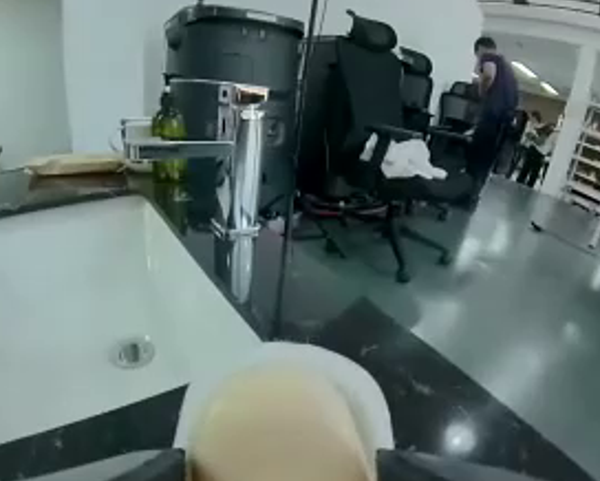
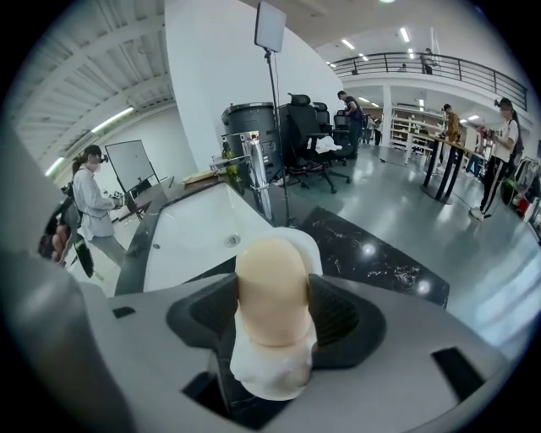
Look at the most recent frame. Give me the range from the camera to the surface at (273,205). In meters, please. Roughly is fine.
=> Measured from the camera, the surface at (273,205) is 0.3 meters away.
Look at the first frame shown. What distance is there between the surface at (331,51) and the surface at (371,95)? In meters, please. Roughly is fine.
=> The vector from the surface at (331,51) to the surface at (371,95) has a length of 0.4 meters.
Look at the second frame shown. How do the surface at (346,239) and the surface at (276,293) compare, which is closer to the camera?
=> For the surface at (346,239) versus the surface at (276,293), closer to the camera is the surface at (276,293).
